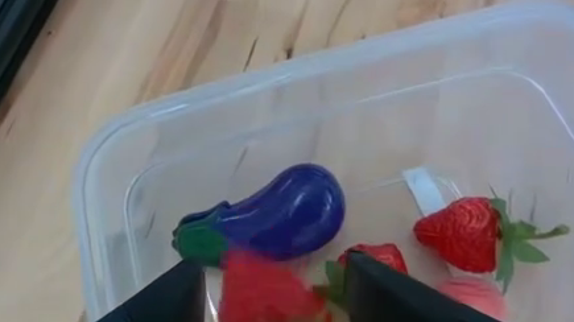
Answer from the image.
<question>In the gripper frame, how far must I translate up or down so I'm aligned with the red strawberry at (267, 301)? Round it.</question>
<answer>4 cm down</answer>
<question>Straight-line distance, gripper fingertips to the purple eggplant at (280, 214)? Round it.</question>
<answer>7 cm</answer>
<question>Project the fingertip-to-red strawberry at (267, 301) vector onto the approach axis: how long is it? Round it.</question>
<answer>5 cm</answer>
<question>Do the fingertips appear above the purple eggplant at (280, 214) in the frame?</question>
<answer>no</answer>
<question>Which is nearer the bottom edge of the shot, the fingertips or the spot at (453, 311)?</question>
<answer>the spot at (453, 311)</answer>
